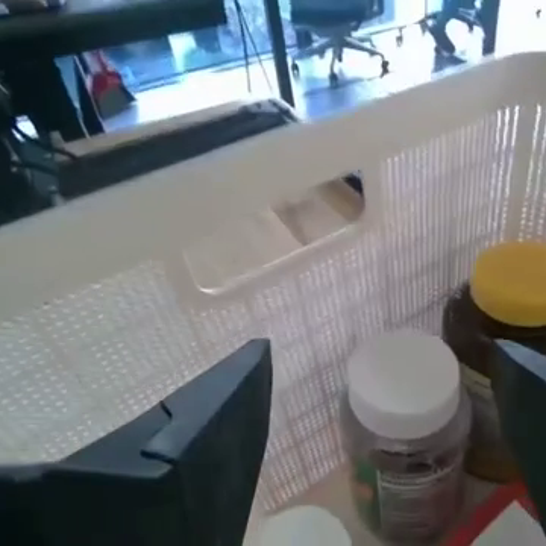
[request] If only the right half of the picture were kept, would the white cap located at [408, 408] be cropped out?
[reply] No.
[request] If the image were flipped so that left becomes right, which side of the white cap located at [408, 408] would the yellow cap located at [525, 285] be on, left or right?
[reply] Left.
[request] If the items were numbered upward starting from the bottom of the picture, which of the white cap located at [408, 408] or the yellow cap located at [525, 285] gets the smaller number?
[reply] The white cap.
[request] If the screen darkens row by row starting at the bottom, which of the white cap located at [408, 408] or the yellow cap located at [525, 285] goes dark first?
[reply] The white cap.
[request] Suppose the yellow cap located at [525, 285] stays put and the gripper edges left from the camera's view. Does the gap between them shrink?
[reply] No.
